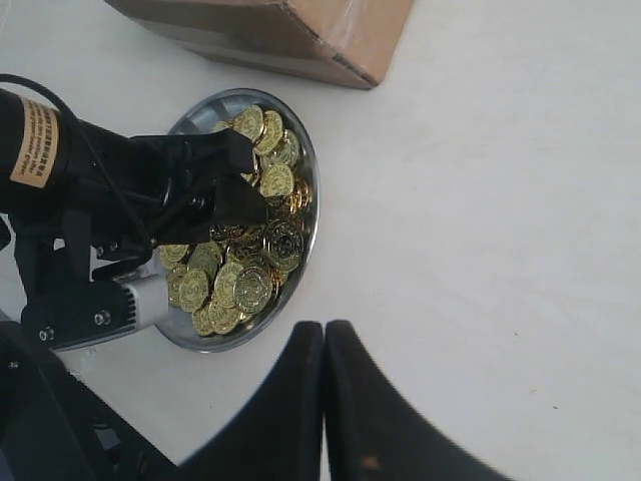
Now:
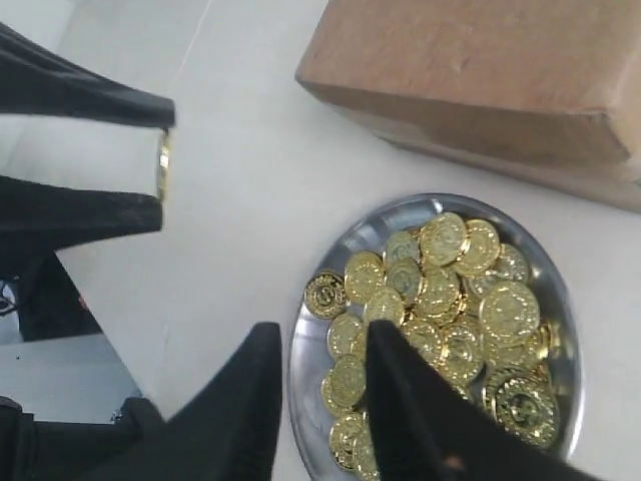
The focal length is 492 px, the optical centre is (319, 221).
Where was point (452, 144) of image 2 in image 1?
[232, 47]
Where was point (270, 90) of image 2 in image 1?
[100, 19]
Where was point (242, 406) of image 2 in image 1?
on the gripper
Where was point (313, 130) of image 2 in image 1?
[142, 54]
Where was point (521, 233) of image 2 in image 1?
[290, 114]
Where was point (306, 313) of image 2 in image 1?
hidden
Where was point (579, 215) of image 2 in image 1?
[330, 98]
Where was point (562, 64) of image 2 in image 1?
out of view
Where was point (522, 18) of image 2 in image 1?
out of view
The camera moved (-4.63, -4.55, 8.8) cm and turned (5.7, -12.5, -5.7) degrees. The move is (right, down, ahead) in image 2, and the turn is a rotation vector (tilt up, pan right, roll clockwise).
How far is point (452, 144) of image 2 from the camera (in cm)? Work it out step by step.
Match in image 1: (232, 47)
Lens distortion: small
Without the rotation = (232, 47) rotated by (-5.7, 12.5, 5.7) degrees = (356, 100)
Shift in x = 356 - 452 = -96 px
Pixels from centre = 356 - 319 = 37 px
Depth = (focal length * move right - pixels from centre * move ahead) / shift = (492 * (-4.63) - 37 * 8.8) / (-96) = (-2277.96 - 325.6) / (-96) = -2603.56 / (-96) = 27.1 cm
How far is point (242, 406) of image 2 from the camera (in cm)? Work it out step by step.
Match in image 1: it moves with the camera, so can't triangulate
Depth ~ 7.9 cm
